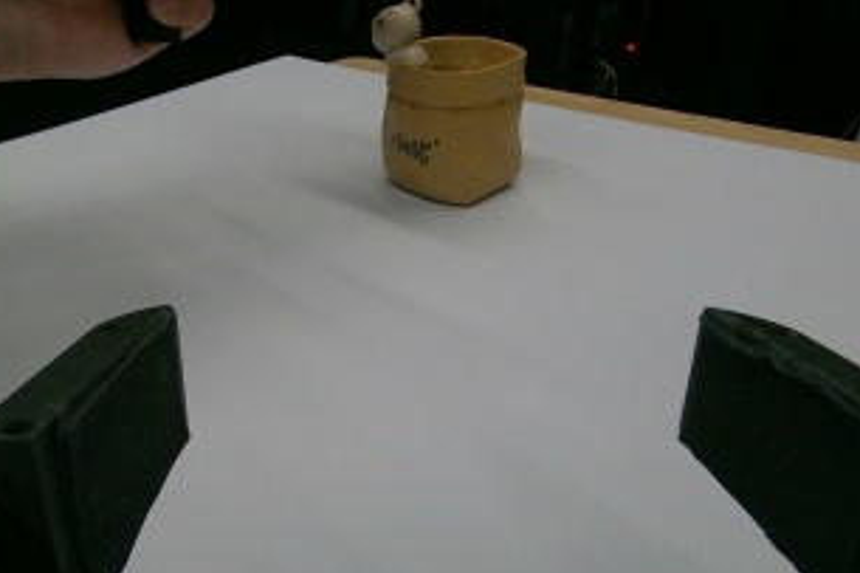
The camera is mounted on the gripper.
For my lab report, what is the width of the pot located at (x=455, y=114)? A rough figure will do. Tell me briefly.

The real-world width of the pot located at (x=455, y=114) is close to 3 in.

